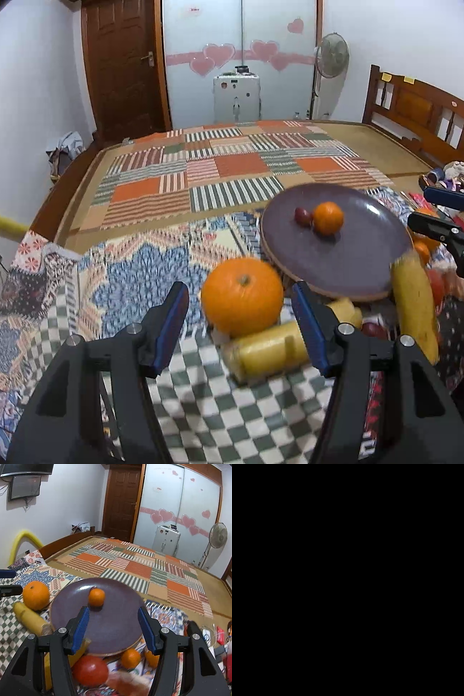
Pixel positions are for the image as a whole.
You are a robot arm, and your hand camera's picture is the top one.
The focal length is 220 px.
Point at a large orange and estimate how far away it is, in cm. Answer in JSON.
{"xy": [242, 296], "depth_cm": 15.1}
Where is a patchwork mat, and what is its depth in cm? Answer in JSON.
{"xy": [226, 172], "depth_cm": 75.3}
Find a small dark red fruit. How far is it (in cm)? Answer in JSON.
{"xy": [303, 216], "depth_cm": 26.0}
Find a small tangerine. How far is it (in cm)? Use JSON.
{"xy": [328, 218], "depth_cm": 23.2}
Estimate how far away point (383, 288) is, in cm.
17.7
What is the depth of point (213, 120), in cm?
188.6
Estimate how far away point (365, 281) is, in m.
0.19
